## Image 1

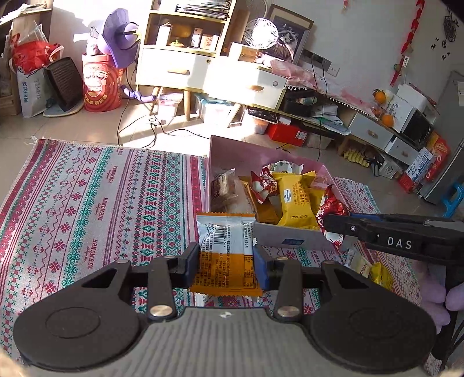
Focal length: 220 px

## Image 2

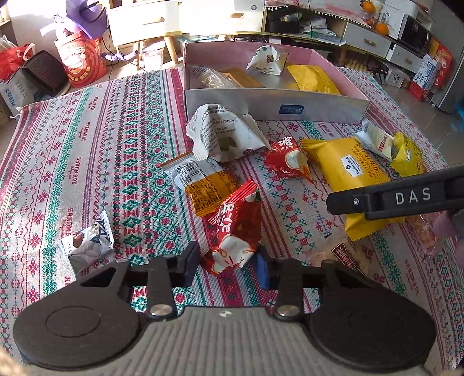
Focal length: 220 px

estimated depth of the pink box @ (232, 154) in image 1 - 40.5 cm.
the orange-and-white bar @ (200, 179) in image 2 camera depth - 17.0 cm.
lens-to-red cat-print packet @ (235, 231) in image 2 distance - 13.1 cm.
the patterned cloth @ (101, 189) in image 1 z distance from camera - 28.0 cm.
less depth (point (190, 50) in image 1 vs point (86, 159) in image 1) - Point (86, 159) in image 1.
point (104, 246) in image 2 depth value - 14.7 cm.
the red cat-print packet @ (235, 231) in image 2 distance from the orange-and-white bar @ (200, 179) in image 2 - 5.8 cm.
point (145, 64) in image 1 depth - 85.8 cm.
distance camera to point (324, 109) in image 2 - 23.8 cm.
